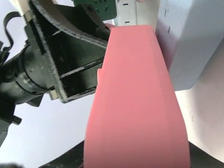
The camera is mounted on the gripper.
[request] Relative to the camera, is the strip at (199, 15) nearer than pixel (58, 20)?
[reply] yes
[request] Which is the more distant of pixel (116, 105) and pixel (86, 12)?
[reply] pixel (86, 12)
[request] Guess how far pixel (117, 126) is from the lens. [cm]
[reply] 7.9 cm
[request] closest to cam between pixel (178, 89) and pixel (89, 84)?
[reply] pixel (178, 89)
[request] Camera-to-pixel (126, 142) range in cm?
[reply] 7.2 cm
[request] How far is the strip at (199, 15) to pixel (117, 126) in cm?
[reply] 6.6 cm
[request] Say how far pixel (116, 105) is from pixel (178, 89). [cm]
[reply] 9.4 cm
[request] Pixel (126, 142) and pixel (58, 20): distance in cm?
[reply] 17.6 cm
